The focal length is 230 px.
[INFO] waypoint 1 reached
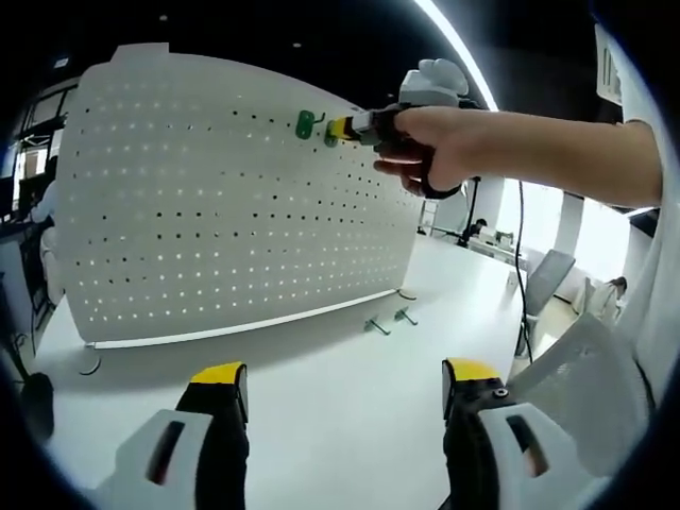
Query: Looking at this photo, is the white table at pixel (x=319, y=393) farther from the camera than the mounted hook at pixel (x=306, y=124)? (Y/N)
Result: N
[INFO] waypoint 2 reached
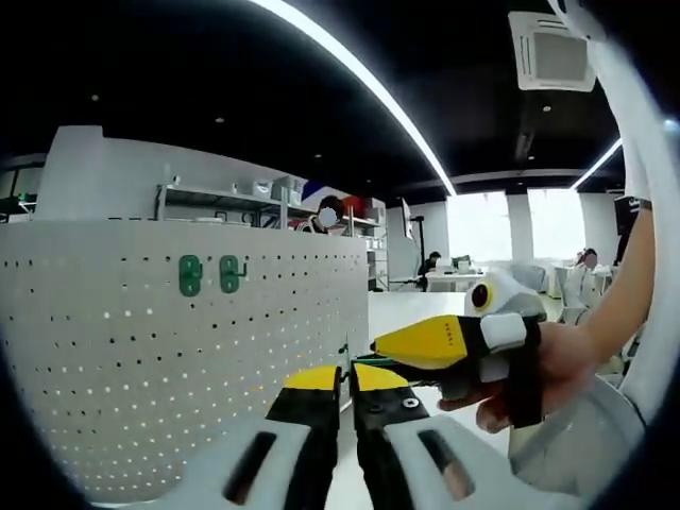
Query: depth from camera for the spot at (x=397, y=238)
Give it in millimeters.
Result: From where the picture was taken, the spot at (x=397, y=238) is about 5450 mm away.
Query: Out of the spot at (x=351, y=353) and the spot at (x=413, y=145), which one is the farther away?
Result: Given the spot at (x=351, y=353) and the spot at (x=413, y=145), the farther one from the lens is the spot at (x=413, y=145).
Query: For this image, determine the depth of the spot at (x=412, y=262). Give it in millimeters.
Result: The spot at (x=412, y=262) has a depth from the camera of 5185 mm.
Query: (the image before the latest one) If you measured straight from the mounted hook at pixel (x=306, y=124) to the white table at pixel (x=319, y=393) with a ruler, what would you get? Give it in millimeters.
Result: Going straight from the mounted hook at pixel (x=306, y=124) to the white table at pixel (x=319, y=393) covers 357 mm.
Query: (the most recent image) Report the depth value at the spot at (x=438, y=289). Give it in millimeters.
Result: Seen from the camera, the spot at (x=438, y=289) lies at a depth of 3514 mm.
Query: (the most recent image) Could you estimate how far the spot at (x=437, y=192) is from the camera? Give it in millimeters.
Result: The depth of the spot at (x=437, y=192) is 5172 mm.
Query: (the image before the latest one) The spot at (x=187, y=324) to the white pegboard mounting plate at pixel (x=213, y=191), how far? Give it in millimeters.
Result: The white pegboard mounting plate at pixel (x=213, y=191) lies at a distance from the spot at (x=187, y=324) of about 186 mm.
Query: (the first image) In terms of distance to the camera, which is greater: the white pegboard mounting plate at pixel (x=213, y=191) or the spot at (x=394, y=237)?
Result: Of the white pegboard mounting plate at pixel (x=213, y=191) and the spot at (x=394, y=237), the one farther from the camera is the spot at (x=394, y=237).
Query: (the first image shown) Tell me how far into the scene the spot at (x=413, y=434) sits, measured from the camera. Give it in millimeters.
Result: The distance from the camera to the spot at (x=413, y=434) is 189 mm.
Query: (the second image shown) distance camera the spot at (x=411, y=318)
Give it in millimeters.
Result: The distance from the camera to the spot at (x=411, y=318) is 1141 mm.
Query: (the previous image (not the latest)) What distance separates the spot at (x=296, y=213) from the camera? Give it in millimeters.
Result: The range from the camera to the spot at (x=296, y=213) is 321 mm.
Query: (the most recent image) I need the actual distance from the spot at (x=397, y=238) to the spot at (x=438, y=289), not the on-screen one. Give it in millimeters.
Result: Between the spot at (x=397, y=238) and the spot at (x=438, y=289), the distance is 2203 mm.
